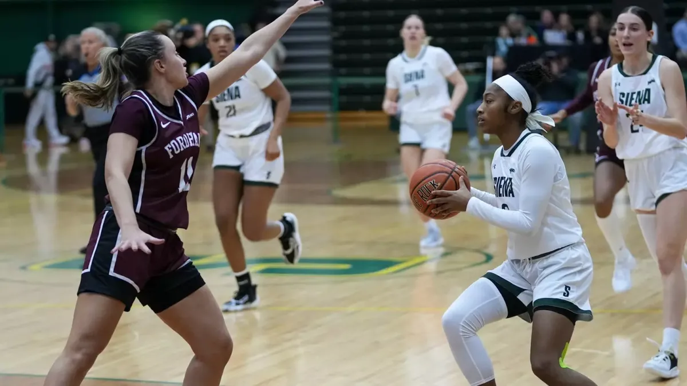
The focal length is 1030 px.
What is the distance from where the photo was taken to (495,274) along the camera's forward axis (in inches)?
180

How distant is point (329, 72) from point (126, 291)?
2108 centimetres

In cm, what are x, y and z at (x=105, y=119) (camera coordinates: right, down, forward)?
(-215, -66, 928)

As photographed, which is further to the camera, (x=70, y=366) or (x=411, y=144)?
(x=411, y=144)

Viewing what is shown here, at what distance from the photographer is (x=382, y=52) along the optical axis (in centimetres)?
2444

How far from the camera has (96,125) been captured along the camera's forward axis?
9.30 m

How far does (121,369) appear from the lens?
5973 millimetres

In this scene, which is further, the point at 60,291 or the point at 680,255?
the point at 60,291

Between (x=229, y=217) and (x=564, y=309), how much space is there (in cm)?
342

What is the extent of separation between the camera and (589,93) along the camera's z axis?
769 cm

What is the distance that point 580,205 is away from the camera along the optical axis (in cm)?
1177

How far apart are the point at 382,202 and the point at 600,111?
6.93 meters

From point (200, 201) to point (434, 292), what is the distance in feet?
18.8

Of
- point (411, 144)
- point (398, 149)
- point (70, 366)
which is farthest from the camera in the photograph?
point (398, 149)

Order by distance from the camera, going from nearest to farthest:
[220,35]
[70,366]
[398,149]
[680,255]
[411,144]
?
[70,366]
[680,255]
[220,35]
[411,144]
[398,149]

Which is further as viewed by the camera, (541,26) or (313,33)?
(313,33)

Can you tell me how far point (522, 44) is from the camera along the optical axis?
18516mm

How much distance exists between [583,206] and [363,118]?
40.0 ft

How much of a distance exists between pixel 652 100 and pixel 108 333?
11.4 feet

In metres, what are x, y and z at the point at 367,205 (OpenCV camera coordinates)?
(0.29, 0.15, 12.35)

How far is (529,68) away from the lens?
15.0ft

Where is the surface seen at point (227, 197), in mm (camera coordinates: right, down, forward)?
(-820, 32, 7270)

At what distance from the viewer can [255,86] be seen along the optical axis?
741 cm
